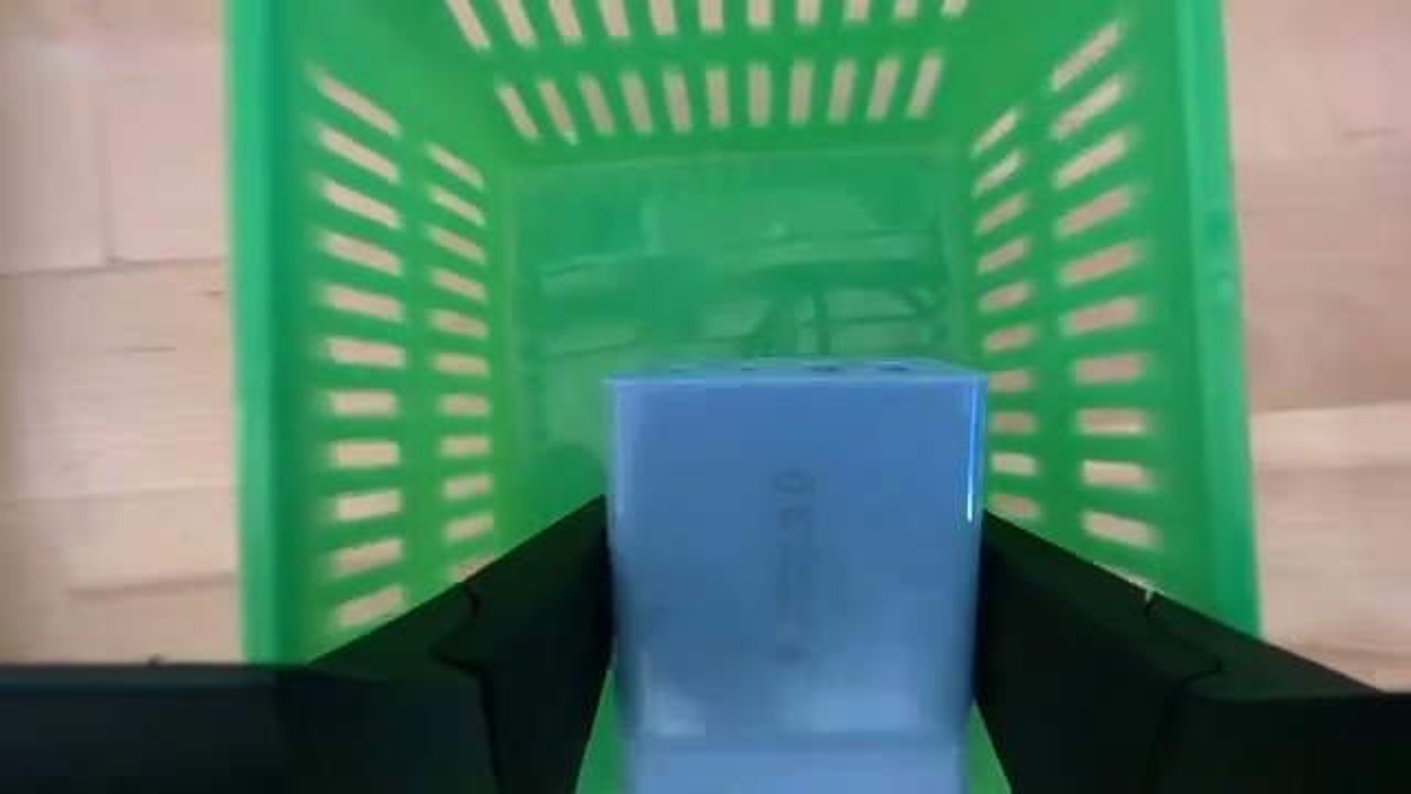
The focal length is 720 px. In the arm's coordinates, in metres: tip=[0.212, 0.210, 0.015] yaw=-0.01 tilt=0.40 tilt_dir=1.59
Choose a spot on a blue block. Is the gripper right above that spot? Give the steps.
Blue block: at (796, 486)
Where the gripper would land: (778, 528)
Offset right in the picture ≈ 0.000 m
Offset up in the picture ≈ 0.008 m
Picture right, in the arm's axes = (cos(yaw), sin(yaw)) = (cos(-0.01), sin(-0.01)) = (1.000, -0.010)
Picture up, in the arm's axes = (-sin(yaw), cos(yaw)) = (0.010, 1.000)
Move = offset right · picture right + offset up · picture up = 0.000 · (1.000, -0.010) + 0.008 · (0.010, 1.000) = (0.000, 0.008) m
New position = tip + move = (0.212, 0.210) + (0.000, 0.008) = (0.212, 0.218) m
Length of the move = √(0.000² + 0.008²) = 0.008 m
Lined up (within 0.02 m)? 0.008 < 0.02, so yes
